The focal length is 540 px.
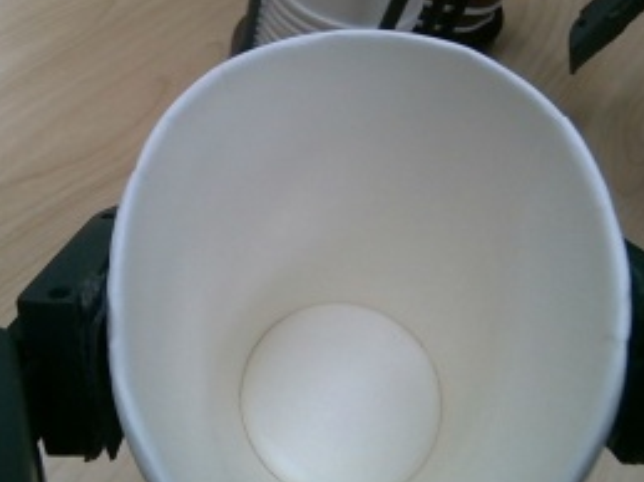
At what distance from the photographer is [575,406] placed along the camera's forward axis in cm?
7.3

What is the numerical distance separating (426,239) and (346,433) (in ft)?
0.142

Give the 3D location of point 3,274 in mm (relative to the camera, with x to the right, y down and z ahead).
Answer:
(-121, 13, 197)

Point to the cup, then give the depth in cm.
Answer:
[369, 291], 12.8 cm

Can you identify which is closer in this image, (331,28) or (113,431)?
(113,431)

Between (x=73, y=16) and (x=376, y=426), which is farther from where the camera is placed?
(x=73, y=16)

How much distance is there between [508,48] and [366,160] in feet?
0.985

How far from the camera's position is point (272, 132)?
9.1 cm

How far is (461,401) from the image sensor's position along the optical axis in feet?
0.333

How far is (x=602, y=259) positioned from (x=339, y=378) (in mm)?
64

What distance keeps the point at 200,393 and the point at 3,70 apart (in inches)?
9.14

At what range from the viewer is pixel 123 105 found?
0.253 meters

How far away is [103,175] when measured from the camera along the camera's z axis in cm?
23.1

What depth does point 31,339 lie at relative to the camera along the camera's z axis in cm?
6.6

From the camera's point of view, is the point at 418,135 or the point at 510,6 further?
the point at 510,6

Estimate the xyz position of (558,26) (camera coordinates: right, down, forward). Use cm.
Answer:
(16.3, -14.9, 38.2)

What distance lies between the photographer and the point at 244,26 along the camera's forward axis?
26.3cm

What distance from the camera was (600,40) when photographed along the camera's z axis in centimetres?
23.6
